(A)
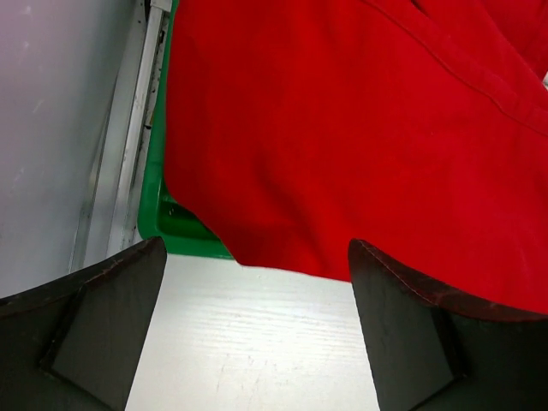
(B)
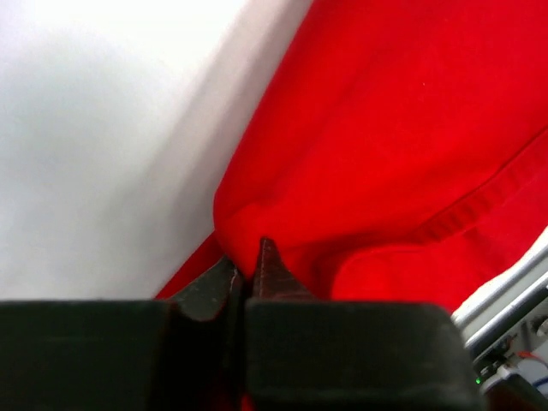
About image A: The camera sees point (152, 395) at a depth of 10.3 inches.
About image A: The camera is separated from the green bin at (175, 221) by 8.3 inches.
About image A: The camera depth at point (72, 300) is 3.3 inches.
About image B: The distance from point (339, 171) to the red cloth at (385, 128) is 1.1 inches.
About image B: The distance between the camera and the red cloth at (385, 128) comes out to 5.9 inches.
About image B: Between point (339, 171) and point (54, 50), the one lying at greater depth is point (339, 171).
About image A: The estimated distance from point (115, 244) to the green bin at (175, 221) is 3.0 inches.
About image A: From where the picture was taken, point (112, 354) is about 4.1 inches away.
